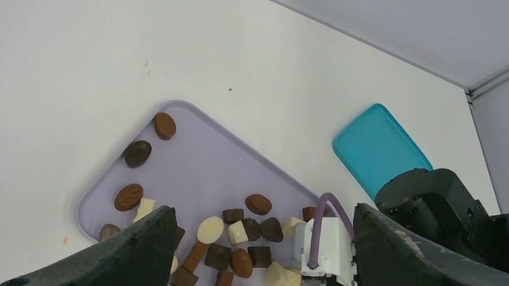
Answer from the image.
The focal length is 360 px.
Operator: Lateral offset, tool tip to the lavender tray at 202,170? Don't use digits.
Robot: Left by eight centimetres
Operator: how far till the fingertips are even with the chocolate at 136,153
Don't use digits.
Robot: Twenty centimetres
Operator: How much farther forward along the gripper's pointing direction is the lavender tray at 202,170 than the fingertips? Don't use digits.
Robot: Twenty-two centimetres
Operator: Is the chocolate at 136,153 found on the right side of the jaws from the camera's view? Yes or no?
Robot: No
